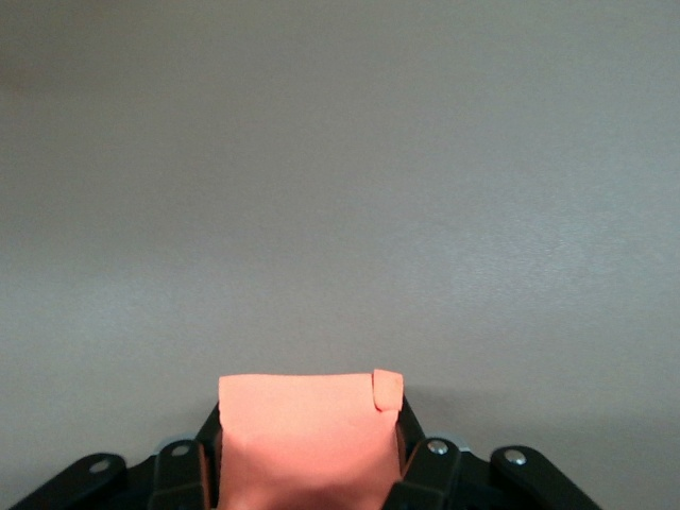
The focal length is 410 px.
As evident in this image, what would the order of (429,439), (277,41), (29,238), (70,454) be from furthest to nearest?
(277,41) > (29,238) > (70,454) > (429,439)

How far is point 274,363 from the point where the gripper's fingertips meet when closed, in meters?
0.057

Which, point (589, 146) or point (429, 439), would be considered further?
point (589, 146)

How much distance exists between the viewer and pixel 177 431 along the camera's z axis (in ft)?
0.680

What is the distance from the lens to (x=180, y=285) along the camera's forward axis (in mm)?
226

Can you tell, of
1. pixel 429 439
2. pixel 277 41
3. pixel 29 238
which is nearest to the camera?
pixel 429 439

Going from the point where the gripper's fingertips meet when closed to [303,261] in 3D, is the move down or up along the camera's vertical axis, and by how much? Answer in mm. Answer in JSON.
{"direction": "up", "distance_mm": 57}

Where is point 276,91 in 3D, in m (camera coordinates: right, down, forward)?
(-0.041, -0.102, 0.254)

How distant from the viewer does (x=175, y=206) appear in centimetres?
23.7

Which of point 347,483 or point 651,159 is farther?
point 651,159

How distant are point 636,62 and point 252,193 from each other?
0.828 ft

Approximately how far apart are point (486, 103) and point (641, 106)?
9.4 centimetres

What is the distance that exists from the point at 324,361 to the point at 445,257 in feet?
0.285

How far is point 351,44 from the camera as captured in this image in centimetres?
26.2

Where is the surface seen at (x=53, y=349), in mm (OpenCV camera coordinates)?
(-155, 50, 218)

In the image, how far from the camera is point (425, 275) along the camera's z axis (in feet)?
0.739

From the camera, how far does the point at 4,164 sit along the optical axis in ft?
0.805

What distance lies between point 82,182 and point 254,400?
193 millimetres

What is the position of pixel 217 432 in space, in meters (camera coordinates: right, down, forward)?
(-0.038, 0.054, 0.125)

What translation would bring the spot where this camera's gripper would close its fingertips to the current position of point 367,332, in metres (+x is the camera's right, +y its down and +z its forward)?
(0.024, -0.020, 0.054)

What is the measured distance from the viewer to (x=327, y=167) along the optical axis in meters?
0.241

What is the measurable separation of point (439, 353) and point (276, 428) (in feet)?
0.383

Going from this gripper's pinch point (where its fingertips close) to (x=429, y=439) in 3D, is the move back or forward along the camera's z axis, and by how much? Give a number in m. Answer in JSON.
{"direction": "back", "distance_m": 0.048}

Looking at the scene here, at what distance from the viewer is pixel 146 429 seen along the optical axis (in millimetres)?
208

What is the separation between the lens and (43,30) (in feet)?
0.881

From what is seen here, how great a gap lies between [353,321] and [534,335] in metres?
0.096

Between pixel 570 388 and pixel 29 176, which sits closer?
pixel 570 388
